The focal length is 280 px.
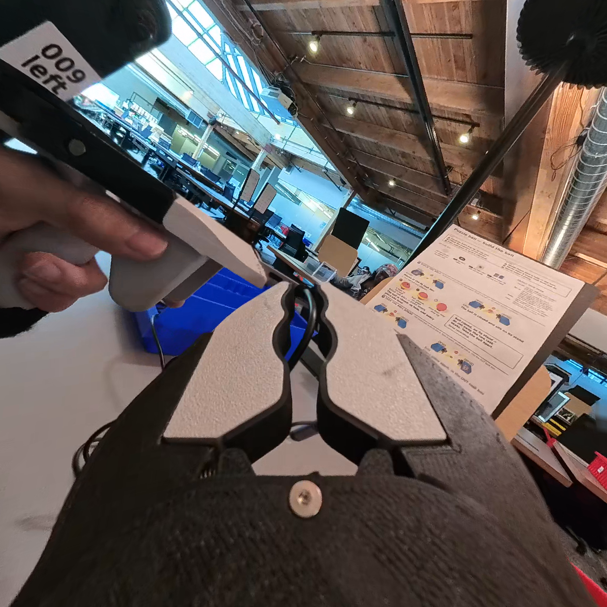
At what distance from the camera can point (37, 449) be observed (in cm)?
21.0

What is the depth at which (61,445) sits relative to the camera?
0.221 meters

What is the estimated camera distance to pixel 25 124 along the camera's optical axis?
0.104m

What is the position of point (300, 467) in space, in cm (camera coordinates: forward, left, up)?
(35.6, 0.4, -20.9)

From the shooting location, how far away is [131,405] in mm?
71

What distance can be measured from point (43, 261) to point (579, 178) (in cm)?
356.4

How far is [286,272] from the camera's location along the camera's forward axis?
2527 mm

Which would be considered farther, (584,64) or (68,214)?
(584,64)

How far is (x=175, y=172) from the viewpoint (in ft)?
13.641

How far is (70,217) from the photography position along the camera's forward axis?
0.385 feet

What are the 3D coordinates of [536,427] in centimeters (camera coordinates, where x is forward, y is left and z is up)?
(234.7, -195.2, -104.4)

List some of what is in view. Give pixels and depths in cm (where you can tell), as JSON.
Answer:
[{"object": "black cable", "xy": [310, 331]}, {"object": "blue bin", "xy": [209, 309], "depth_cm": 37.5}]

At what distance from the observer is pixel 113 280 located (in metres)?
0.132

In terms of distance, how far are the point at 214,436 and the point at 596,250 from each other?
6132 millimetres

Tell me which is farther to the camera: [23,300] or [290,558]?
[23,300]

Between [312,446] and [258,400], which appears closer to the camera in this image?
[258,400]

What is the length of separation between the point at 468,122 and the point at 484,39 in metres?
1.227

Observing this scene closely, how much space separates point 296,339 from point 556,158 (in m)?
3.457
